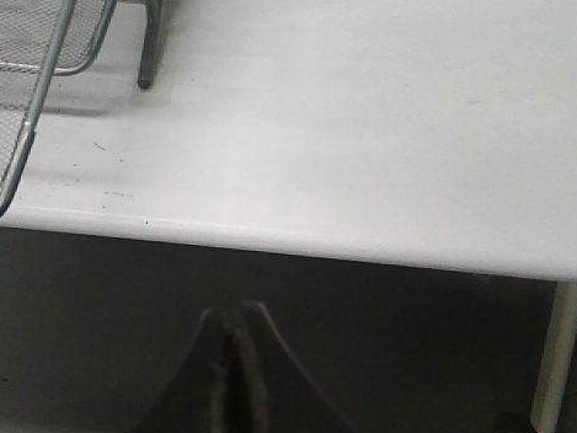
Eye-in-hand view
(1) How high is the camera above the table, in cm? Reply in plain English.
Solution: It's 36.1 centimeters up.
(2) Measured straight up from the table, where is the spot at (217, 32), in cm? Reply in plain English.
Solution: Its height is 0.0 centimeters.
